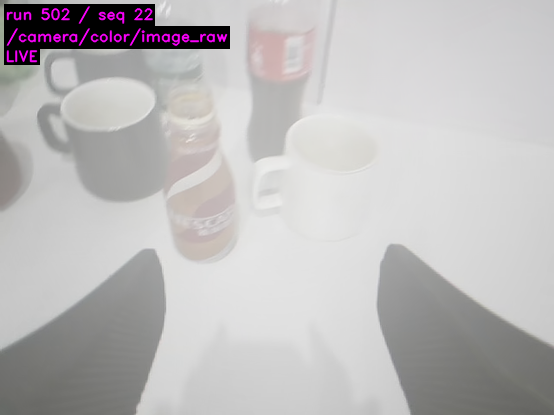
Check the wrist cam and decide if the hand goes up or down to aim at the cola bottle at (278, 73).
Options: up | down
up
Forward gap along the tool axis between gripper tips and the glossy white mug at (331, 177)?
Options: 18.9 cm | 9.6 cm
18.9 cm
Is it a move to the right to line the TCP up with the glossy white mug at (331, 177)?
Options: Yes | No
Yes
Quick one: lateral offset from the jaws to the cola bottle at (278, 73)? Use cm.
right 0.8 cm
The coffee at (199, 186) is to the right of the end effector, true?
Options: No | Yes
No
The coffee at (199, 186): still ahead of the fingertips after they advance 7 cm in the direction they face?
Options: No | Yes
Yes
